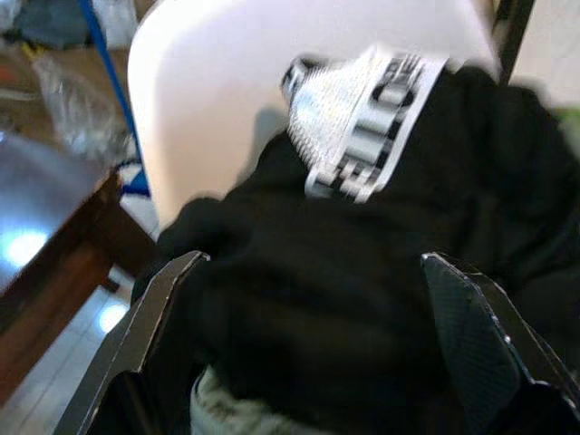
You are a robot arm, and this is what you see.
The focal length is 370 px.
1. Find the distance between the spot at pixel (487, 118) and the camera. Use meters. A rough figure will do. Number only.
0.18
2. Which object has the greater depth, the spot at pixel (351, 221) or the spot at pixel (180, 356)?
spot at pixel (351, 221)
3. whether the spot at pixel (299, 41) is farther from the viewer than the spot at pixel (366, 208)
Yes.
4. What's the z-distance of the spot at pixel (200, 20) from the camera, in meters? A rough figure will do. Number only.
0.27
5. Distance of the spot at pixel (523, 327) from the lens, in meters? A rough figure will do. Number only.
0.07
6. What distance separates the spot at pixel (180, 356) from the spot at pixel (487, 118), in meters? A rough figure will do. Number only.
0.18
